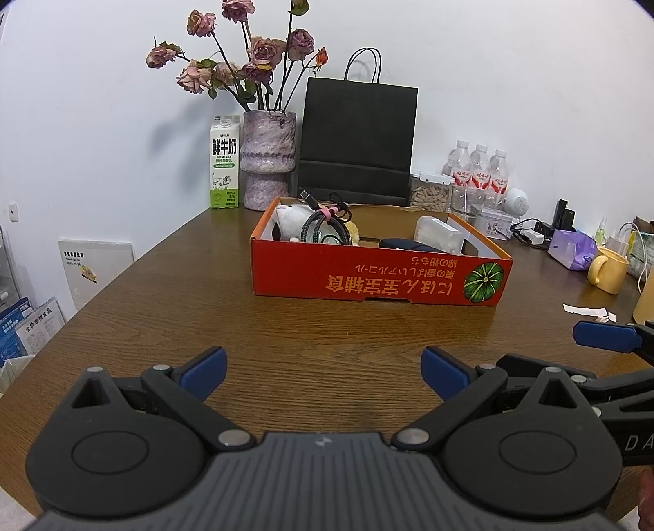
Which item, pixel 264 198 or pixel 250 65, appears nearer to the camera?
pixel 250 65

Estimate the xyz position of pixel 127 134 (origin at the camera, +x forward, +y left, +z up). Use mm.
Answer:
(732, 614, 433)

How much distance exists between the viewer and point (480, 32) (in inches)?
22.42

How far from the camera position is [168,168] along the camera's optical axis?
78.2 centimetres

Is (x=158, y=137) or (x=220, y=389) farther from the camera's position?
(x=158, y=137)

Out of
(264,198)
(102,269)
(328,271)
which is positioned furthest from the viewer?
(102,269)

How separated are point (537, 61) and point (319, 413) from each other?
1049mm

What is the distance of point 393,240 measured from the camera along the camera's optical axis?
45.4 centimetres

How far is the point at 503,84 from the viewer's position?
635mm

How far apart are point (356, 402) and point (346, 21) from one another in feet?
2.780

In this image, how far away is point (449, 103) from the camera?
2.234ft

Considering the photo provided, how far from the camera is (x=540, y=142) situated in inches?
27.34

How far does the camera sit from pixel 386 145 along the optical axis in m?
0.640

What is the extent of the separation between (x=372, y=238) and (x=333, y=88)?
360 mm

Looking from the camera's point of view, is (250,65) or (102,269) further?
(102,269)

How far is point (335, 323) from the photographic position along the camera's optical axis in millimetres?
322

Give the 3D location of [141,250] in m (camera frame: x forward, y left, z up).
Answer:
(0.897, 0.621, 0.077)

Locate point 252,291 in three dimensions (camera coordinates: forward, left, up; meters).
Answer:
(0.369, 0.090, -0.023)

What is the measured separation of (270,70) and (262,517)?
2.149 feet

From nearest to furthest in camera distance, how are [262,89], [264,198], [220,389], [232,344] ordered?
[220,389], [232,344], [262,89], [264,198]

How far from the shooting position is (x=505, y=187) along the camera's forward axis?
28.25 inches

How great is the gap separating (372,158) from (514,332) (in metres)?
0.489

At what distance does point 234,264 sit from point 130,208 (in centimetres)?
66.8
